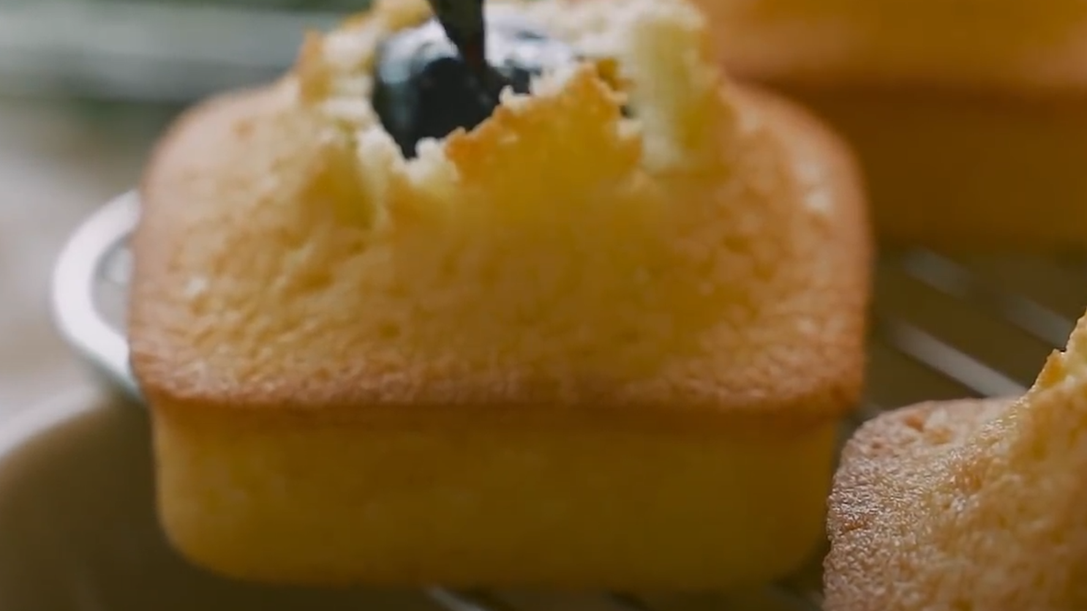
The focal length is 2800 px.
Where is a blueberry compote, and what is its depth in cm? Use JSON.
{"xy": [453, 78], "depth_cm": 23.1}
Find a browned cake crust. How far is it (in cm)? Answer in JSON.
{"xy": [501, 323], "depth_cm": 22.8}
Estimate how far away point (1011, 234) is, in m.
0.283
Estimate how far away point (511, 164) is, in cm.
22.6
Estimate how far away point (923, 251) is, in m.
0.286
